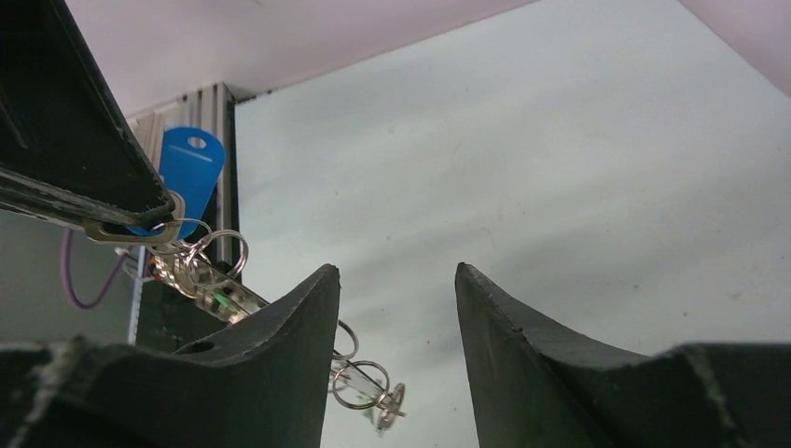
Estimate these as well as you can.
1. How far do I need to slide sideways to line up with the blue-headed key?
Left by 2.7 inches
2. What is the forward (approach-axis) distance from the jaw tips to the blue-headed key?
0.7 inches
